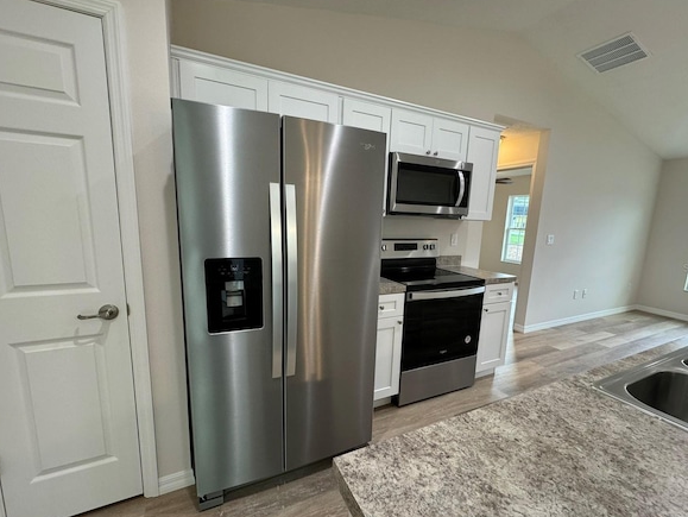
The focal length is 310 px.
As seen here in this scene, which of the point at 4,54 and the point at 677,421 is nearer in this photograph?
the point at 677,421

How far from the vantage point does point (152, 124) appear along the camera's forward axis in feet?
4.57

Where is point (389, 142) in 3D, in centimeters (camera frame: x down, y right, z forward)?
(-86, 34, 234)

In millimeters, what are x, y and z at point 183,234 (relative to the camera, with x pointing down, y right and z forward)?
(-96, -663, 1307)

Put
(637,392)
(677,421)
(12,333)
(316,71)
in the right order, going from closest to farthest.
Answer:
(677,421) < (637,392) < (12,333) < (316,71)

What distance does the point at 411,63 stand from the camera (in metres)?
2.74

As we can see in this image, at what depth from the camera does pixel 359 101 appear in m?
2.20

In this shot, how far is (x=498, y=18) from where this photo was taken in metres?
2.82

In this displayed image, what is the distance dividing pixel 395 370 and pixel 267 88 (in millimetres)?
2039

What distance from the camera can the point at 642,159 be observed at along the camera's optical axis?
183 inches

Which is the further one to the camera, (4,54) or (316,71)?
(316,71)

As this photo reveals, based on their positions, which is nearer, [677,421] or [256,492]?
[677,421]

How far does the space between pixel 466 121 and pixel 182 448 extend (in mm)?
3058

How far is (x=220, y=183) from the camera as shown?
132cm

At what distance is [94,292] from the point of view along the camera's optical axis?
53.8 inches

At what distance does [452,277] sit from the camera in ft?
8.22

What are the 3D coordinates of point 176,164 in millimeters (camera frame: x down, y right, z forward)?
(-372, -666, 1267)

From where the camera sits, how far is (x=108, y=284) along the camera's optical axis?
1.39 m

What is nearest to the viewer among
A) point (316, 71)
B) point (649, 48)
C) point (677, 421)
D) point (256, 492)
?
point (677, 421)

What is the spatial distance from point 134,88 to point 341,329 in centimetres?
143

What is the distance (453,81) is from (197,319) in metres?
2.97

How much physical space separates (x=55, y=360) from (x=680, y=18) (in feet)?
16.1

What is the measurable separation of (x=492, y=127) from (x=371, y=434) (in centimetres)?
271
